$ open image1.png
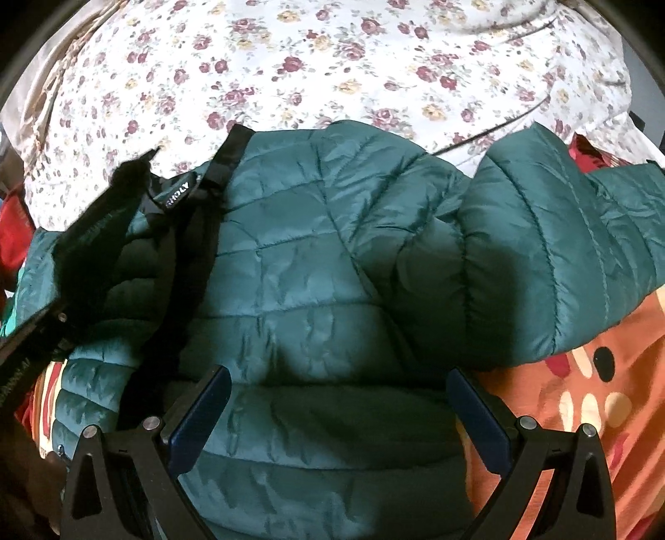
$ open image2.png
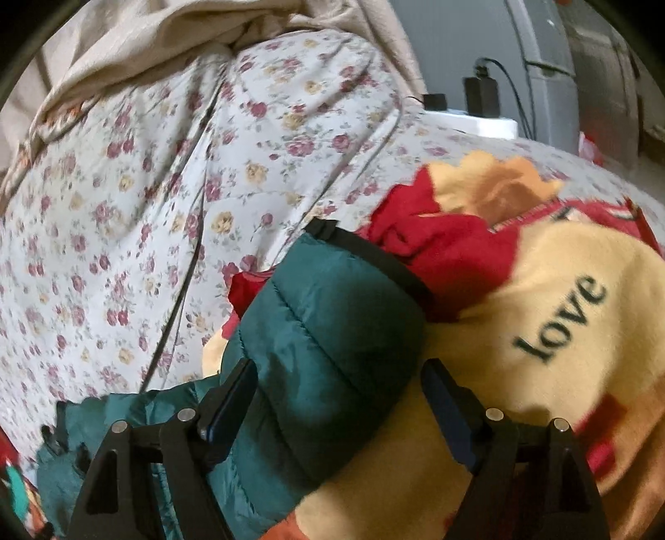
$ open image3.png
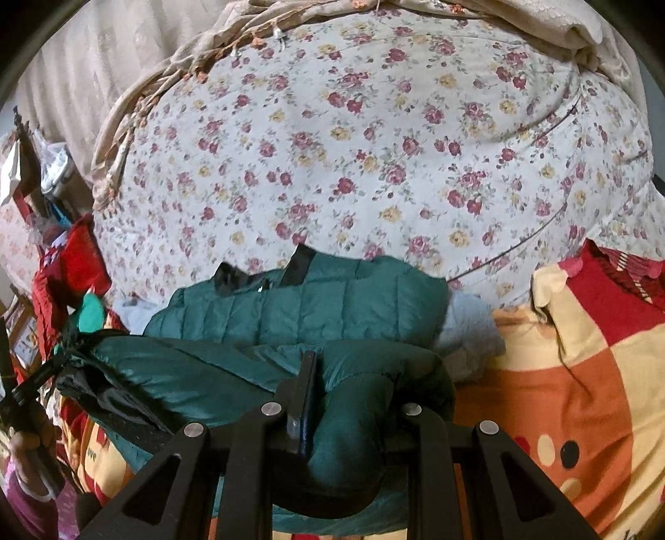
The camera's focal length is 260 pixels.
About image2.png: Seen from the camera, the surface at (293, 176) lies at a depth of 27.1cm.
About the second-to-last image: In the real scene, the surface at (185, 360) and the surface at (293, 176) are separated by 25.3cm, point to point.
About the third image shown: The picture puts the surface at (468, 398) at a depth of 24.3cm.
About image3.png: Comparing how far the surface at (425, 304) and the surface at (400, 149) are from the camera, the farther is the surface at (400, 149).
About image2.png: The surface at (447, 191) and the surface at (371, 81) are 26.6cm apart.
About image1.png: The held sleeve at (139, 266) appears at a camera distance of 21.2cm.
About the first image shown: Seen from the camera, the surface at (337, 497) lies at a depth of 9.9cm.
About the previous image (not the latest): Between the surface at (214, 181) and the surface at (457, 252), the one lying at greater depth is the surface at (214, 181).
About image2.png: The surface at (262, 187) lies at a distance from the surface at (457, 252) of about 22.3cm.
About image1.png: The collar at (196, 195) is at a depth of 21.9cm.
